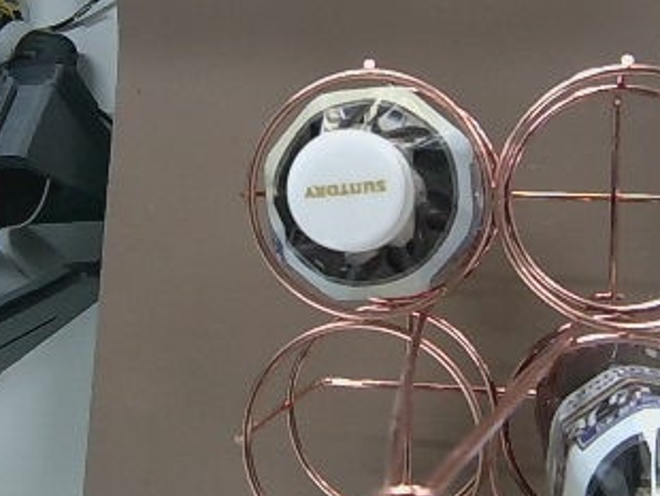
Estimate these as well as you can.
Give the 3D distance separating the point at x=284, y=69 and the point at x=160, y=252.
Best guess: 116 mm.
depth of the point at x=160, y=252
522 mm or so.
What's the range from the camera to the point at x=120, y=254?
Roughly 525 mm from the viewpoint.
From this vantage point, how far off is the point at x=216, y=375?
Its depth is about 518 mm.
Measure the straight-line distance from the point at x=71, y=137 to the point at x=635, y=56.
approx 297 mm
